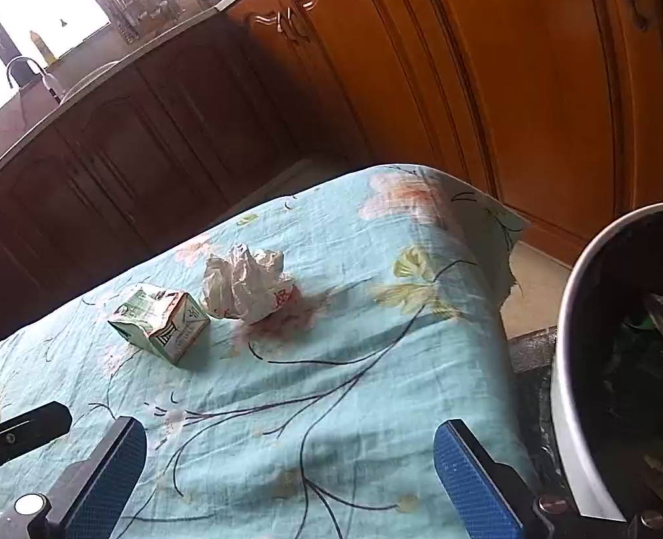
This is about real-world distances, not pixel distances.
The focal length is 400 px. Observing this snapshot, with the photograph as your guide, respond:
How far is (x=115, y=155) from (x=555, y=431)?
1.511 metres

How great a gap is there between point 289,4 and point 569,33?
2.436ft

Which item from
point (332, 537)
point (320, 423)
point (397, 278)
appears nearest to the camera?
point (332, 537)

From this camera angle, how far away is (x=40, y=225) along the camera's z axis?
4.015 feet

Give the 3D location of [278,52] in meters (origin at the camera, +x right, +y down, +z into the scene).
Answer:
(-0.149, -0.691, 1.139)

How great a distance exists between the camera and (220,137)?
4.680 feet

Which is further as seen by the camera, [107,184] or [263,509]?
[107,184]

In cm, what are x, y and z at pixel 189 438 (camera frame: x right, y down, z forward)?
(-8.4, 10.1, 21.5)

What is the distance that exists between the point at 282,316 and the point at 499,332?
0.138 meters

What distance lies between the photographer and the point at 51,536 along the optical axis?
0.168 ft

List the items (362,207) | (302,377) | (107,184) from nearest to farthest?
(302,377)
(362,207)
(107,184)

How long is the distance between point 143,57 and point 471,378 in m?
1.471

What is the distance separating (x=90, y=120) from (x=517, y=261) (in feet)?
4.600

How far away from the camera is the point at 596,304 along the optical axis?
162 millimetres

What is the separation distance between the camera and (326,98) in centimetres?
112.3

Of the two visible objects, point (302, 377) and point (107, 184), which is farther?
point (107, 184)

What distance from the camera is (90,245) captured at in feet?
4.434

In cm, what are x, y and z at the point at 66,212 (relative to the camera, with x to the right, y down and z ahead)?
(-97.2, -24.0, 125.9)

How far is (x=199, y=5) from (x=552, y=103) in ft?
5.177

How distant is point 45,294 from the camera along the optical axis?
132.2 centimetres

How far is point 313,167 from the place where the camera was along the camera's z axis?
4.977ft

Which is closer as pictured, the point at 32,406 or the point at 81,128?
the point at 32,406

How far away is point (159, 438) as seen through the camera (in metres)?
0.224
